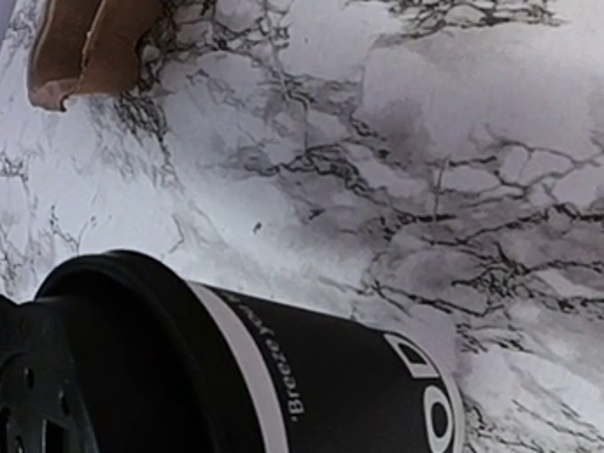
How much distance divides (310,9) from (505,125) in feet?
0.359

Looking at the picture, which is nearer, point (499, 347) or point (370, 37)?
point (499, 347)

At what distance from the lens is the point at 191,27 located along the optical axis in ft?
1.022

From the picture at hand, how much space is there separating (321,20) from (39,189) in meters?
0.269

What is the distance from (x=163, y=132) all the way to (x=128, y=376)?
0.764 ft

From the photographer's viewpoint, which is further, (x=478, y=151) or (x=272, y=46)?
(x=272, y=46)

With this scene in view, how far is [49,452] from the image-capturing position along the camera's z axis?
0.104m

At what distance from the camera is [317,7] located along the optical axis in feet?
0.818

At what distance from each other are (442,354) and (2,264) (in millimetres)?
390

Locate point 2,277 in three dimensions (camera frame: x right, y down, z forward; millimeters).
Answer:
(-242, 39, 447)

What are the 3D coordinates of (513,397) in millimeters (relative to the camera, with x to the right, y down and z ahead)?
(64, 51, 169)

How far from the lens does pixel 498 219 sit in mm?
182

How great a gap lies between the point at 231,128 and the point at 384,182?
0.092 meters

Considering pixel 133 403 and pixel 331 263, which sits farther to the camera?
pixel 331 263

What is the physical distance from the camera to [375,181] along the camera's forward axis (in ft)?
0.710

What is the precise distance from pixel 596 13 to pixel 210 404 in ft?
0.531

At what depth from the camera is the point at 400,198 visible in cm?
20.8

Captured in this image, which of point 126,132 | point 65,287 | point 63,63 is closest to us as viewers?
point 65,287

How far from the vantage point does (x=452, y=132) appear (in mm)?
198

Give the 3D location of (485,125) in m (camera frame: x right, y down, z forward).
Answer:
(0.060, -0.033, 0.190)

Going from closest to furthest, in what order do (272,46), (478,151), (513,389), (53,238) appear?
(513,389) < (478,151) < (272,46) < (53,238)

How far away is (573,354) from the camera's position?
16.0cm

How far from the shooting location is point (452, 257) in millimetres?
191
